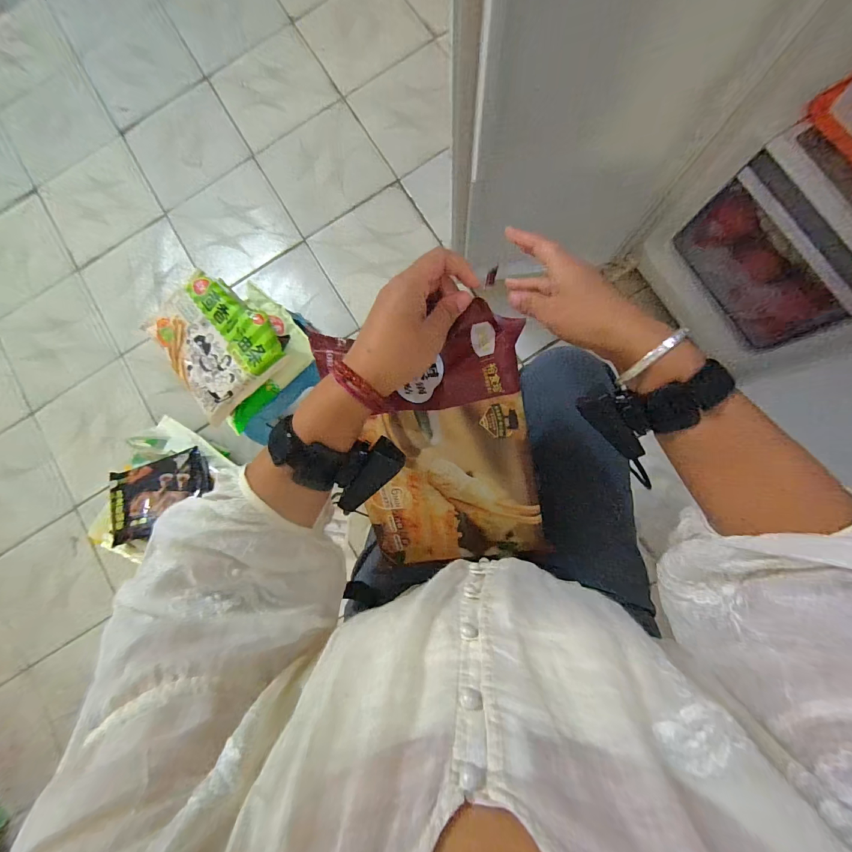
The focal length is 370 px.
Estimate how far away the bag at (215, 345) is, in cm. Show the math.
Endpoints: (166, 303), (257, 387)
Physical size ≈ 20.8 cm
Size in the image = sqrt((257 - 166)^2 + (387 - 303)^2) = 124 px
Distance from the camera = focal length * physical size / size in the image = 370 * 20.8 / 124 = 62.1 cm
